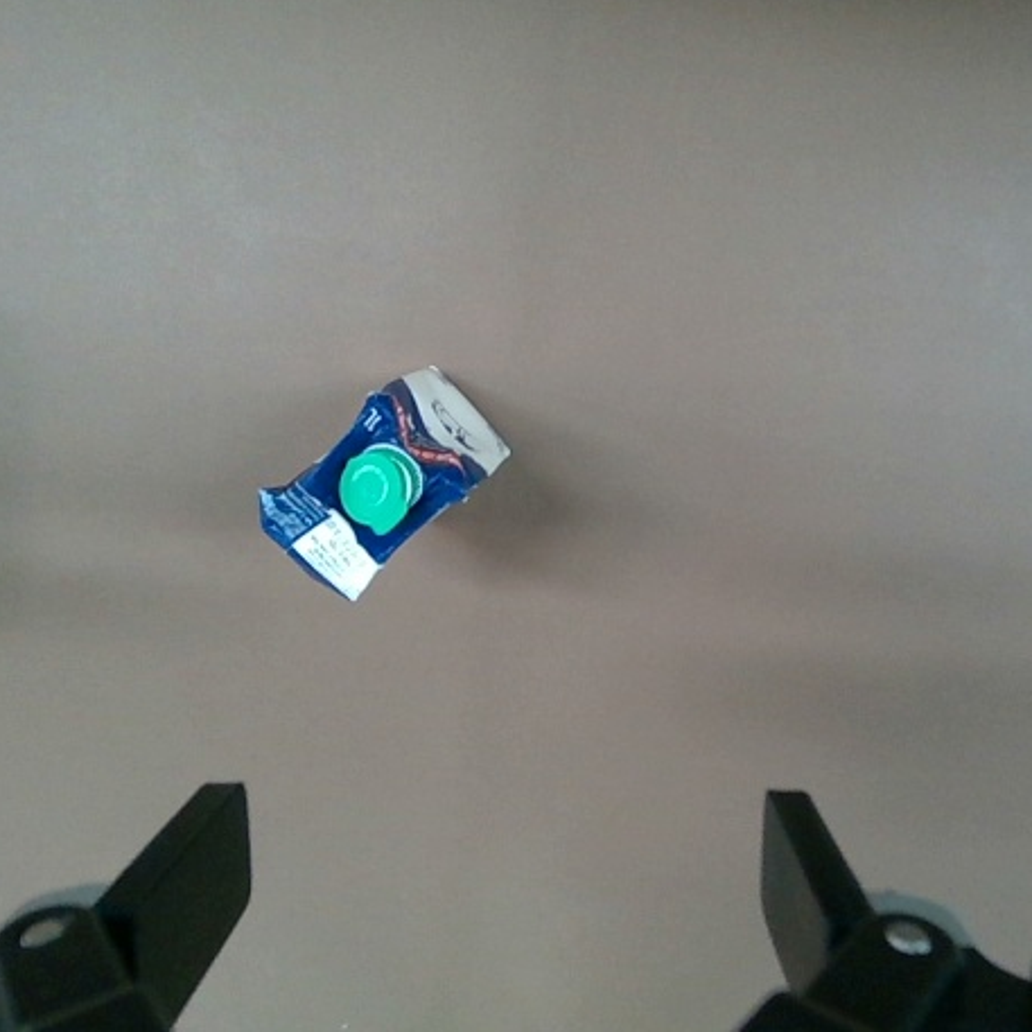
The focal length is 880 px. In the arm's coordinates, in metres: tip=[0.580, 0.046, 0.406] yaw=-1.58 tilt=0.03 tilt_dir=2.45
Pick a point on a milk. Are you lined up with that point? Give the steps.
Milk: pixel (385, 511)
Spot straight below the gripper: (562, 498)
Offset right in the image ≈ -0.068 m
Offset up in the image ≈ 0.025 m
Image right, in the arm's axes = (cos(yaw), sin(yaw)) = (cos(-1.58), sin(-1.58)) = (-0.009, -1.000)
Image up, in the arm's axes = (-sin(yaw), cos(yaw)) = (1.000, -0.009)
Move = offset right × image right + offset up × image up = -0.068 × (-0.009, -1.000) + 0.025 × (1.000, -0.009) = (0.026, 0.068) m
Goal = tip + move = (0.580, 0.046) + (0.026, 0.068) = (0.606, 0.114) m
Distance to move = √(0.026² + 0.068²) = 0.073 m
Lined up (within 0.02 m)? 0.073 ≥ 0.02, so no
